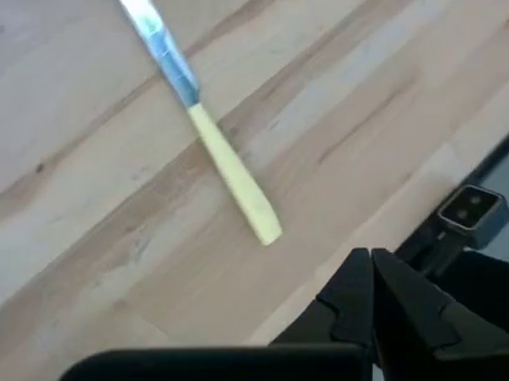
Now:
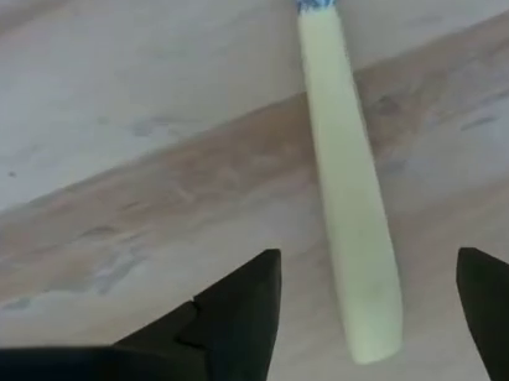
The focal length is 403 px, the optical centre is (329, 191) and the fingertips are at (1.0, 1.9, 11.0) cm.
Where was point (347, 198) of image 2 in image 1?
[232, 172]
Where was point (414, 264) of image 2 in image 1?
[273, 193]
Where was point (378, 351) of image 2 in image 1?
[272, 236]
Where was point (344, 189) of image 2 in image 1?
[230, 169]
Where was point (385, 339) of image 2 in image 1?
[273, 229]
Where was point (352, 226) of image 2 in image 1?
[238, 183]
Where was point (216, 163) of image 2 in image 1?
[172, 179]
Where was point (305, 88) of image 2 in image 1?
[199, 136]
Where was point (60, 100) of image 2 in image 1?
[95, 175]
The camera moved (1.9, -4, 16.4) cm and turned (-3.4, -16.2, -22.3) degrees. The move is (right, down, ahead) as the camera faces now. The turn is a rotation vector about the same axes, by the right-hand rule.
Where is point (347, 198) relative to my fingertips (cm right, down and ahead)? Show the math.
In image 1: (232, 172)
Lens distortion: small
Corrected for the turn = (232, 172) rotated by (3.4, 16.2, 22.3) degrees = (363, 136)
Shift in y = 136 - 198 = -62 px
Pixels from centre = 136 - 191 = -55 px
Depth = (focal length * move down - pixels from centre * move ahead) / shift = (403 * (-4) - (-55) * 16.4) / (-62) = (-1612 - (-902)) / (-62) = -710 / (-62) = 11.5 cm
Right of the camera = (x - centre x) * depth / focal length = (347 - 329) * 11.5 / 403 = 0.5 cm
Down from the camera = (y - centre y) * depth / focal length = (198 - 191) * 11.5 / 403 = 0.2 cm
From the fingertips = (right, down, depth) - fingertips = (0.5, 0.2, 11.5) - (1.0, 1.9, 11.0) = (-0.5, -1.7, 0.5) cm
Is that point where the fingertips would close? maybe
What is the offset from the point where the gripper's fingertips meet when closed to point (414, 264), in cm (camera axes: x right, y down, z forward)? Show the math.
In image 1: (273, 193)
Lens distortion: small
Corrected for the turn = (273, 193) rotated by (3.4, 16.2, 22.3) degrees = (393, 170)
Shift in y = 170 - 264 = -94 px
Pixels from centre = 170 - 191 = -21 px
Depth = (focal length * move down - pixels from centre * move ahead) / shift = (403 * (-4) - (-21) * 16.4) / (-94) = (-1612 - (-344.4)) / (-94) = -1267.6 / (-94) = 13.5 cm
Right of the camera = (x - centre x) * depth / focal length = (414 - 329) * 13.5 / 403 = 2.8 cm
Down from the camera = (y - centre y) * depth / focal length = (264 - 191) * 13.5 / 403 = 2.4 cm
From the fingertips = (right, down, depth) - fingertips = (2.8, 2.4, 13.5) - (1.0, 1.9, 11.0) = (1.8, 0.5, 2.5) cm
Is that point where the fingertips would close? no
